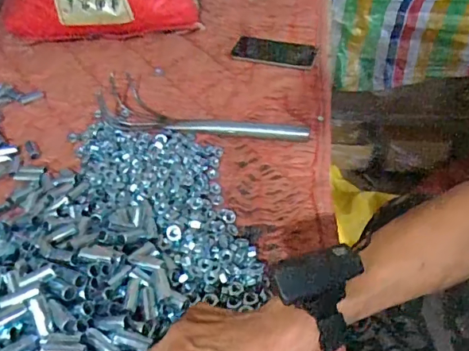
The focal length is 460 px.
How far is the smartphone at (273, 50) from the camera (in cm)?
85.1
